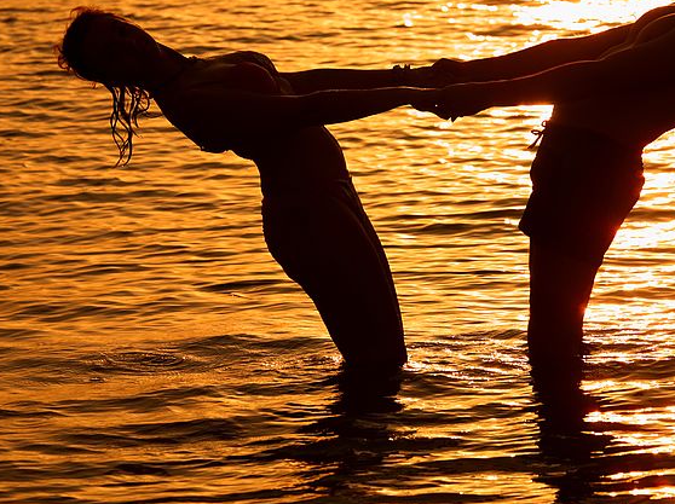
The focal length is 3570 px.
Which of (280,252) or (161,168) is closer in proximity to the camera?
(280,252)

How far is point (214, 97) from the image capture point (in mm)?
15862

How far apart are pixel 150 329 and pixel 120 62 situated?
4867mm

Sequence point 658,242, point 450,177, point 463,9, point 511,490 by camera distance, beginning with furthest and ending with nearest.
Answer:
point 463,9, point 450,177, point 658,242, point 511,490

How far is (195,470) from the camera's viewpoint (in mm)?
16281

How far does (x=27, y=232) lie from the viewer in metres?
25.4

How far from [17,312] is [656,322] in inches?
161

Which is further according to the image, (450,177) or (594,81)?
(450,177)

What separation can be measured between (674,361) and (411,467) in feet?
9.47

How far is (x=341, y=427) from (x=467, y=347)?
7.67 feet

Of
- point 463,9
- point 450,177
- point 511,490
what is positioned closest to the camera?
point 511,490

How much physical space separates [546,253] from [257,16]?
23.7 meters

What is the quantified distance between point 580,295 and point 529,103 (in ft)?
4.60

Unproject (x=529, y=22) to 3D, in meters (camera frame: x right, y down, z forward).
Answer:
(2.04, -2.45, 38.03)

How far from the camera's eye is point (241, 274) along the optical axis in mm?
22802

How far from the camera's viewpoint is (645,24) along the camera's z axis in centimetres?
1598

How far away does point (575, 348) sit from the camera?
1763 cm

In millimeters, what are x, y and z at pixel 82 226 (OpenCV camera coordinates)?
(-1826, -182, 25615)

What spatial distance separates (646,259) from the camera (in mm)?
22481

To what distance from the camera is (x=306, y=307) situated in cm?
2126

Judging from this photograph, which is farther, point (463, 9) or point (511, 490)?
point (463, 9)

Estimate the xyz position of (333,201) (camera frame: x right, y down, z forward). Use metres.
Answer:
(-0.02, -0.24, 16.56)

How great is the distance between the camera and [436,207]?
25.8 m
